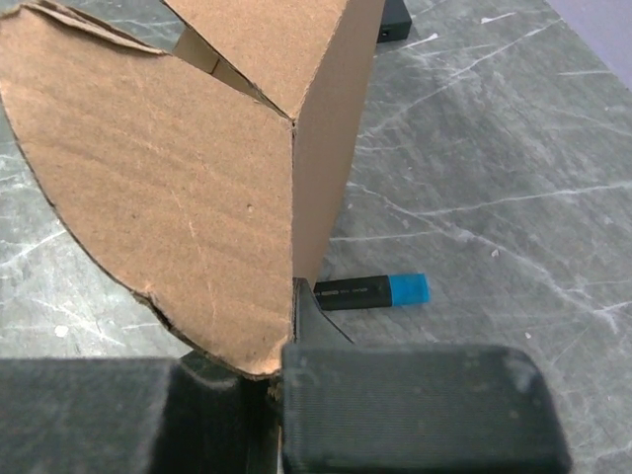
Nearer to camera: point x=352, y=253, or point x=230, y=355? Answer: point x=230, y=355
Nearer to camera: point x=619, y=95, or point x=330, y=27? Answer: point x=330, y=27
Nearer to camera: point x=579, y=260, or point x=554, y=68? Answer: point x=579, y=260
